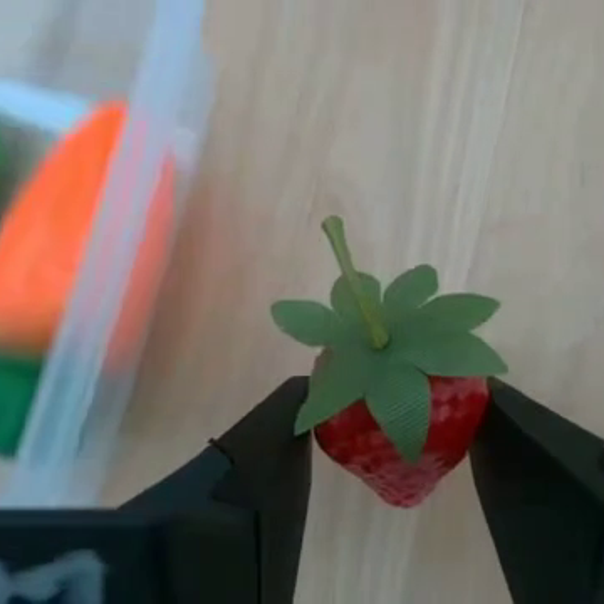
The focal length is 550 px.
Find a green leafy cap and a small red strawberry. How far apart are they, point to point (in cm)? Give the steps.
Green leafy cap: at (395, 338), depth: about 9.4 cm
Small red strawberry: at (395, 405), depth: about 8.6 cm
Offset across the image: about 1.0 cm
Depth offset = 9.4 - 8.6 = 0.8 cm
Distance = sqrt(offset across the image^2 + depth offset^2) = sqrt(1.0^2 + 0.8^2) = 1.3 cm
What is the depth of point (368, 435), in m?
0.089
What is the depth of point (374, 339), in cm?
9.3
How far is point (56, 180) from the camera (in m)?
0.127
